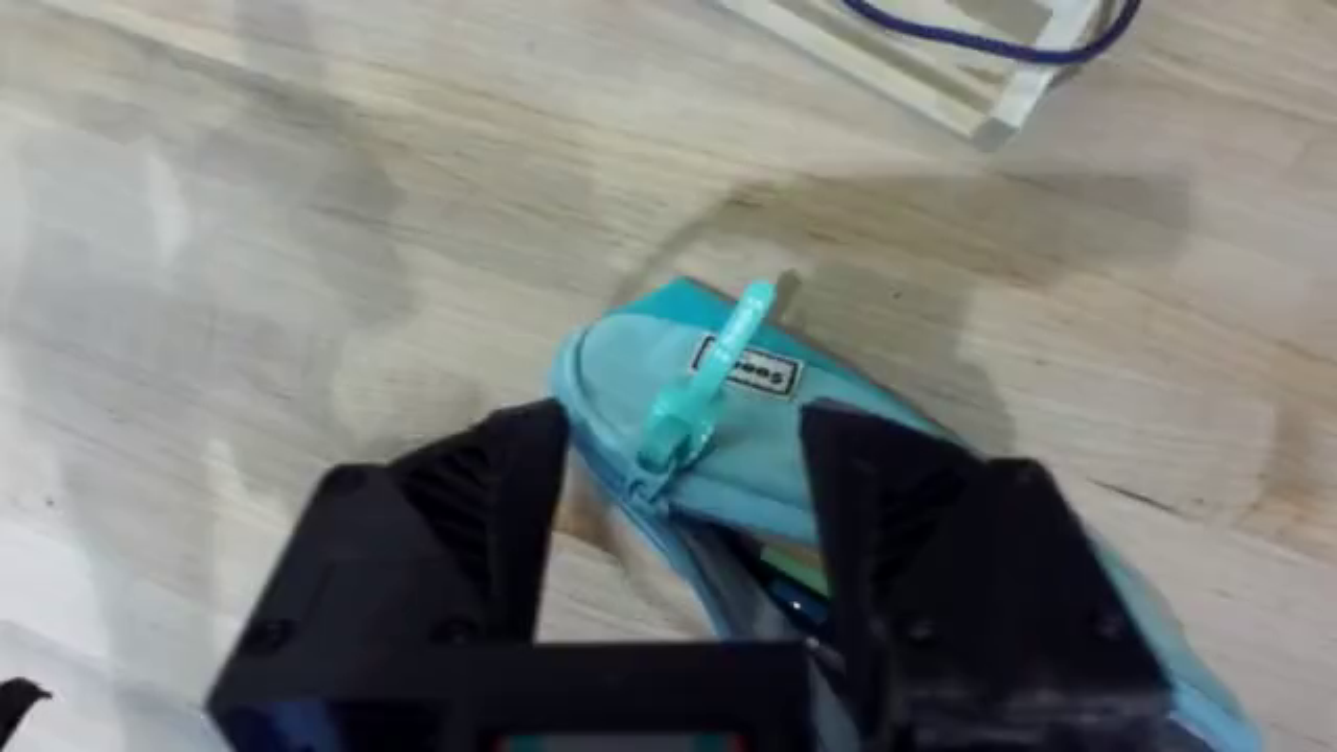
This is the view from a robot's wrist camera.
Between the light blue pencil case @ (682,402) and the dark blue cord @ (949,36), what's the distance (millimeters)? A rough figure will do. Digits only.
130
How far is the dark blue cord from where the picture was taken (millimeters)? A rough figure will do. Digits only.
217
